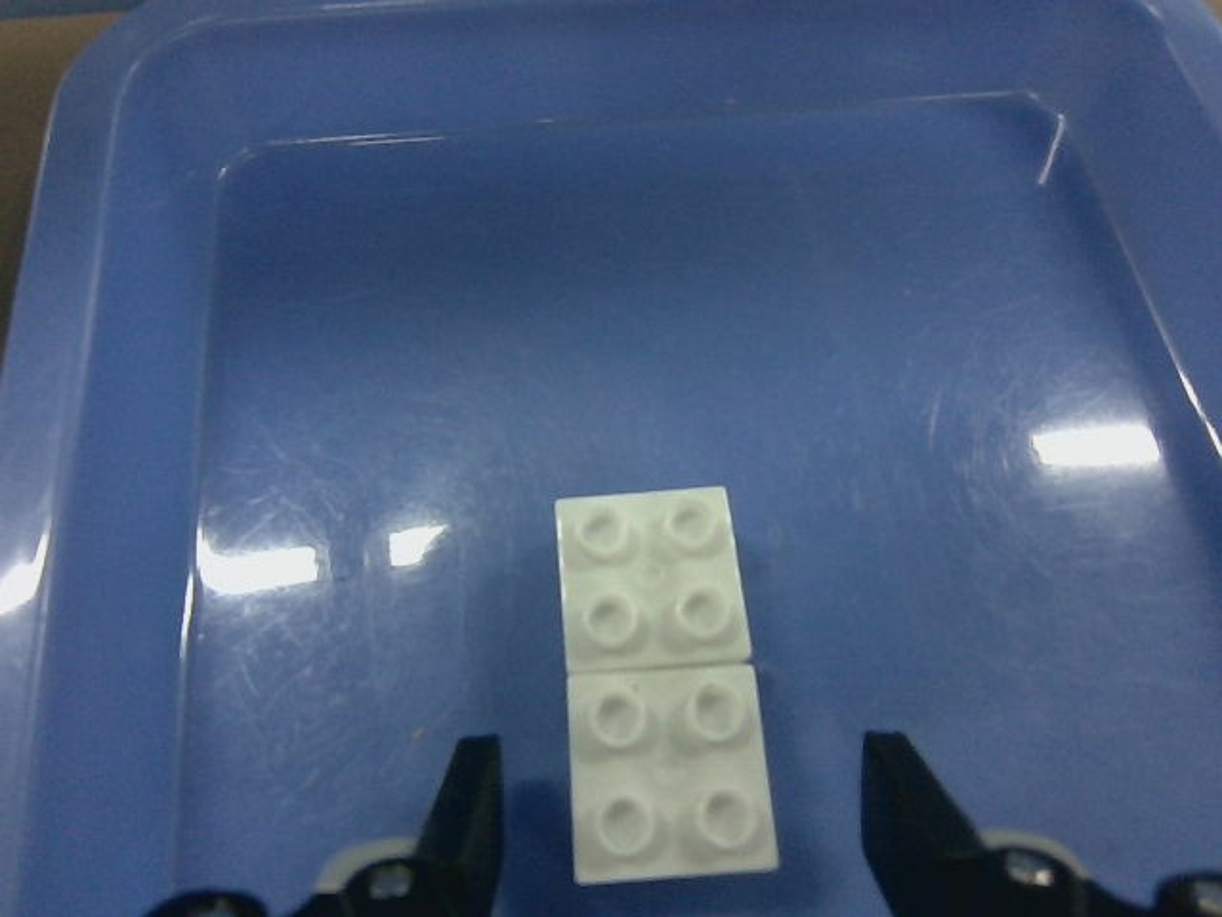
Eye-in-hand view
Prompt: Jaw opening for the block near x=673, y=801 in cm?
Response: I'd put it at 3.2 cm.

